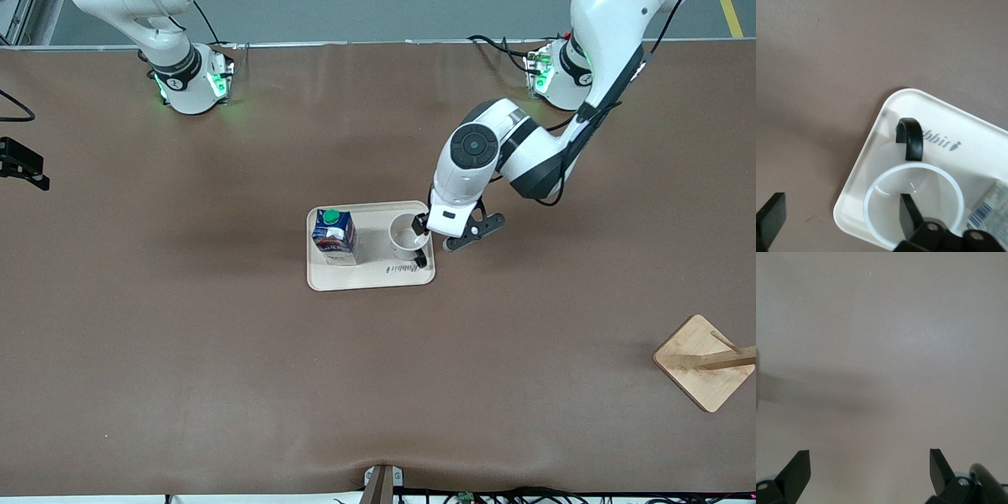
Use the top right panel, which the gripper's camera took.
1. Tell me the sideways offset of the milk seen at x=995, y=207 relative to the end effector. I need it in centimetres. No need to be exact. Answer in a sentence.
To line the gripper up with the milk seen at x=995, y=207, it needs to move 19 cm to the right.
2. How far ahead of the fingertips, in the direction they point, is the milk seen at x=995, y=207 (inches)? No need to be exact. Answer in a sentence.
Only counting the approach direction, the milk seen at x=995, y=207 is forward of the fingertip plane by 3 in.
